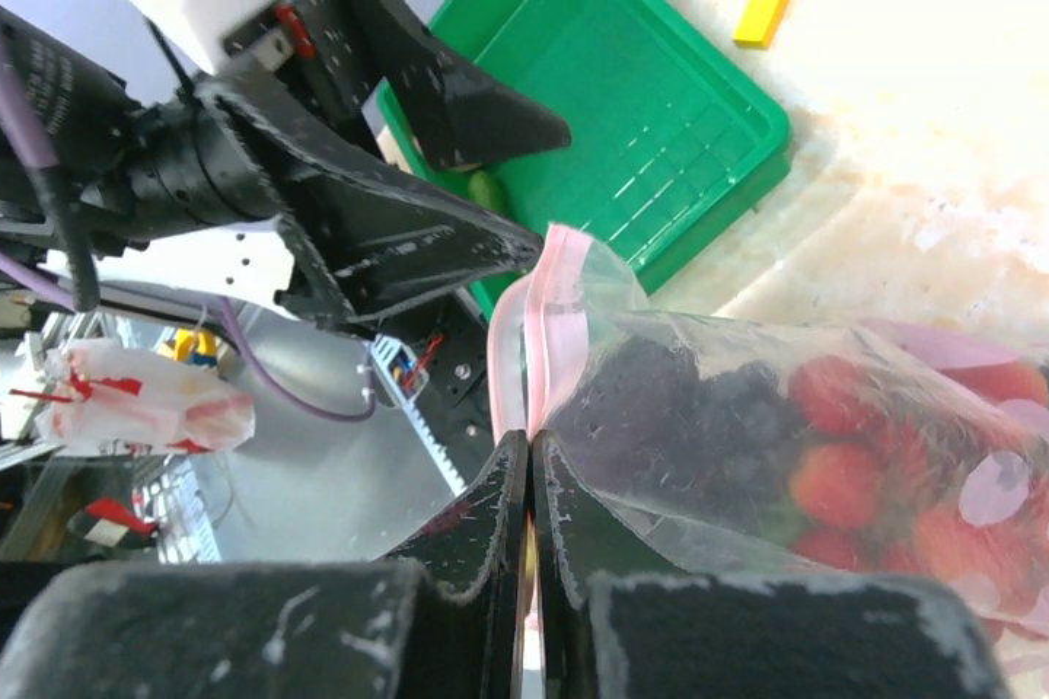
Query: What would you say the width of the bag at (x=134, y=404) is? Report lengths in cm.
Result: Looks like 11.2cm.
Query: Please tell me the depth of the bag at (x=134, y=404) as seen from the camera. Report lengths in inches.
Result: I'd say 25.9in.
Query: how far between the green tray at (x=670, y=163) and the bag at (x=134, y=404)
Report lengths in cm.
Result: ~59.3cm
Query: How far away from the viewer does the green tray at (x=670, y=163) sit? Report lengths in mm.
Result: 483mm or so.
